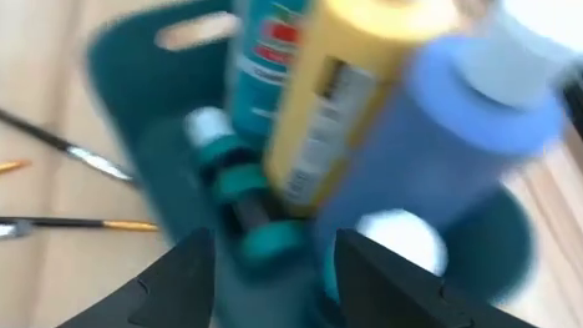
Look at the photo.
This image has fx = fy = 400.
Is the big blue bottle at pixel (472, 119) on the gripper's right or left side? Right.
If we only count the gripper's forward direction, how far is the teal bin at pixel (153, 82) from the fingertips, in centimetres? 15.8 cm.
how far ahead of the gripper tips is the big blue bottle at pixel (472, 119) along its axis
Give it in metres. 0.018 m.
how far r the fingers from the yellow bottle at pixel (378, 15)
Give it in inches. 3.6 in.
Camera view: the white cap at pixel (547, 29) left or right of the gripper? Right.
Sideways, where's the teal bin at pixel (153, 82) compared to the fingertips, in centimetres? Left by 6.5 cm.
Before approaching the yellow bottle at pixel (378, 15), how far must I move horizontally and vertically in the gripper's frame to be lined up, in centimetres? Right by 3.5 cm, then up by 6.8 cm.
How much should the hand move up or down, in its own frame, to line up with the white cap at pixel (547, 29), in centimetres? Up by 6.1 cm.
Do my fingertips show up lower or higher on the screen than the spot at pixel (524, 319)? Higher.
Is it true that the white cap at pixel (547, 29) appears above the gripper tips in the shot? Yes.
